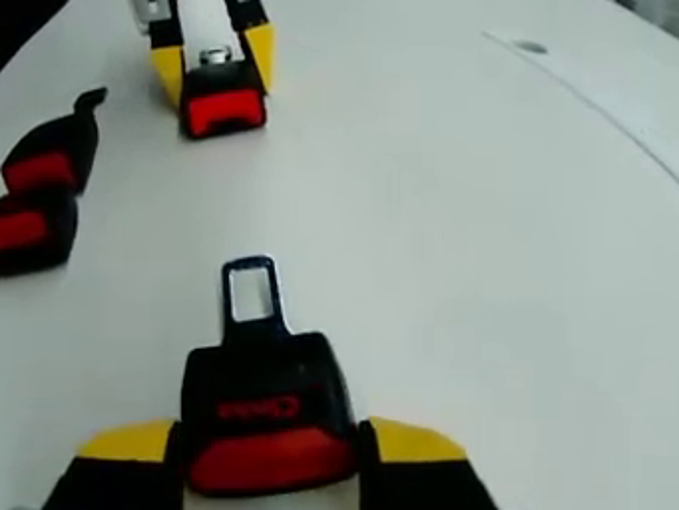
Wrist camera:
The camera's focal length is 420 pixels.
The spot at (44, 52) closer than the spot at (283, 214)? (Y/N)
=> N
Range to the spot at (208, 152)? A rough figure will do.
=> 23 centimetres
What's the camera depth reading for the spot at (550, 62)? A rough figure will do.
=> 35 centimetres
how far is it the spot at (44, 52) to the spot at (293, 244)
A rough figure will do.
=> 51 centimetres
